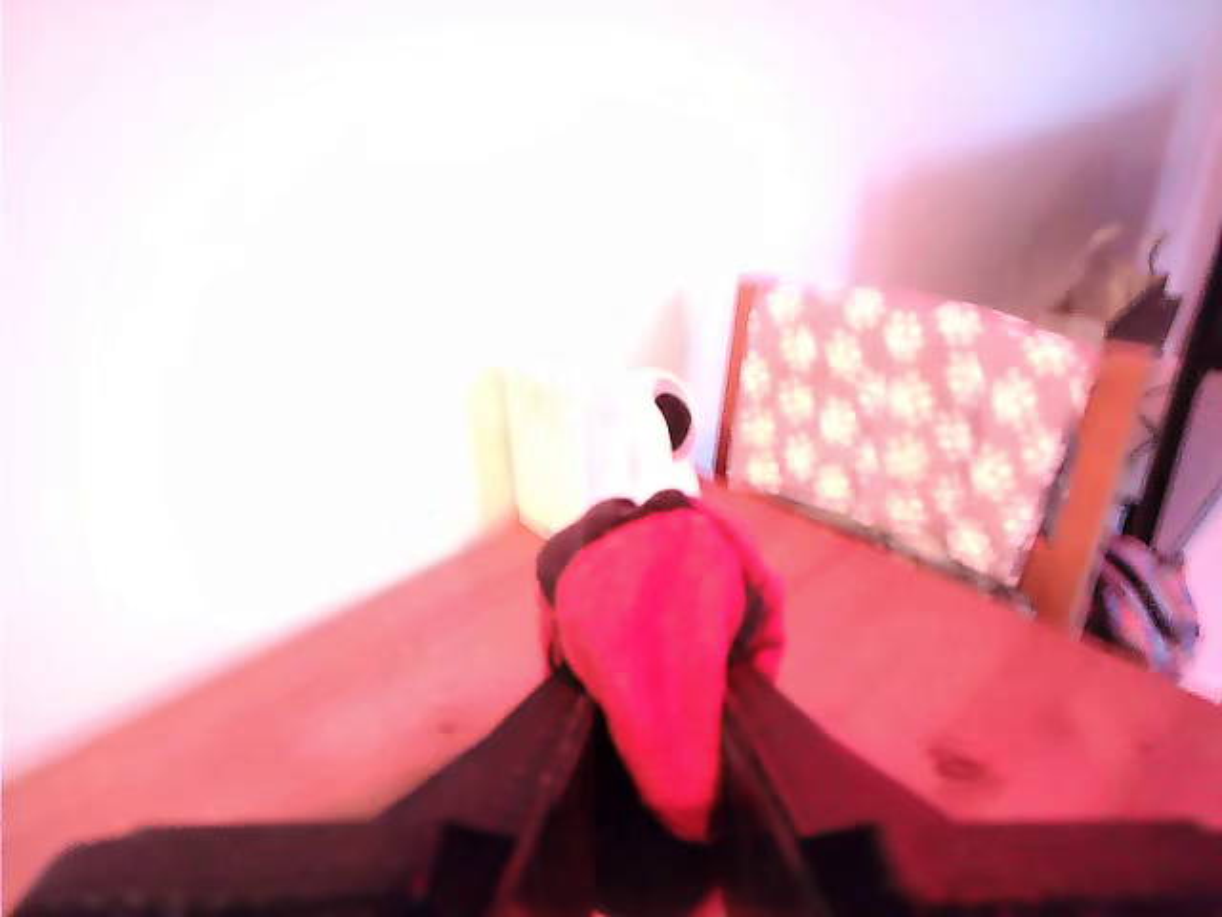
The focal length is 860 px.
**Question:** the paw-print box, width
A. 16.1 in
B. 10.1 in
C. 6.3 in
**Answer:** B. 10.1 in

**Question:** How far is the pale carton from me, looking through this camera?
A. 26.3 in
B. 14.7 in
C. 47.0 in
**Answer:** A. 26.3 in

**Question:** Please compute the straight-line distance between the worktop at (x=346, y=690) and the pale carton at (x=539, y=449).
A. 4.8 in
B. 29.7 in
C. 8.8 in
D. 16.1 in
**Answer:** C. 8.8 in

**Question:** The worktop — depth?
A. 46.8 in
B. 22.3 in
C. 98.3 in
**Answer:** B. 22.3 in

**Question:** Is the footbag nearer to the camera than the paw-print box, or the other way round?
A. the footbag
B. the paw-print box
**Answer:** A. the footbag

